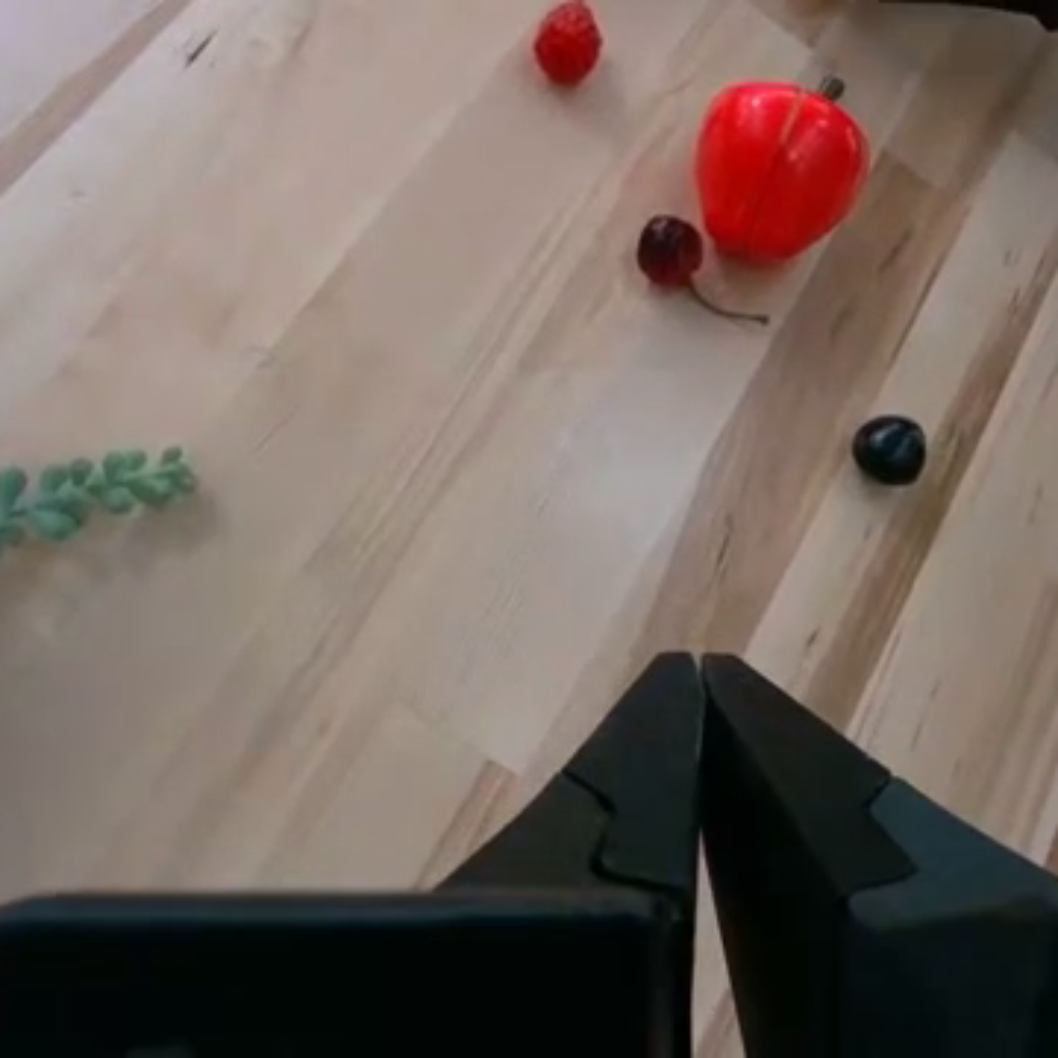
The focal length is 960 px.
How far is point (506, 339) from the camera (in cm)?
31.5
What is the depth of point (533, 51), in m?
0.34
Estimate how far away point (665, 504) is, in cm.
31.9
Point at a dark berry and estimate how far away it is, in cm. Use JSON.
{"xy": [886, 451], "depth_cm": 32.7}
